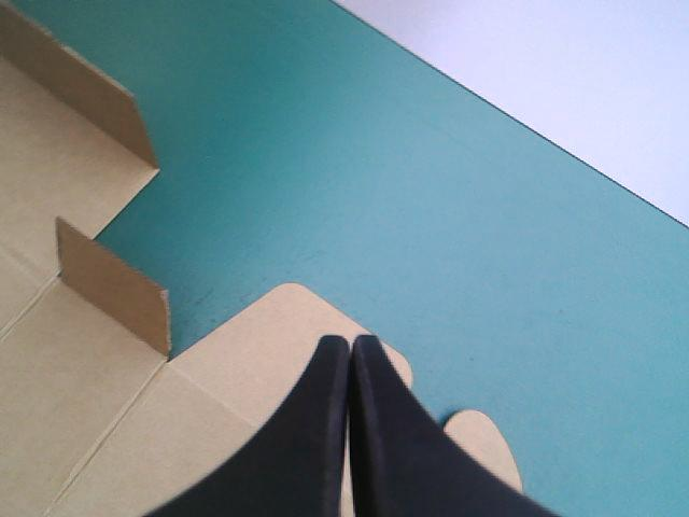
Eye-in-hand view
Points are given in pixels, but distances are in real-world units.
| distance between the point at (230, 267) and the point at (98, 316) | 3.8 inches |
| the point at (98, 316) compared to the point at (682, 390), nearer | the point at (98, 316) |
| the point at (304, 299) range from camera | 16.1 inches |
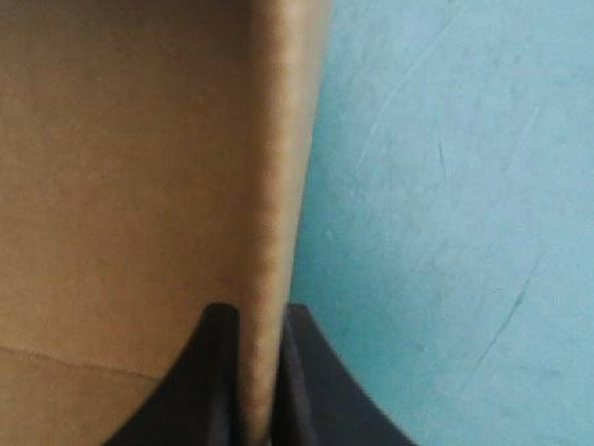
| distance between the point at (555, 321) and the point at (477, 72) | 3.4 inches |
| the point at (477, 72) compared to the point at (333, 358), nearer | the point at (333, 358) |
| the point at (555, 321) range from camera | 9.1 inches |
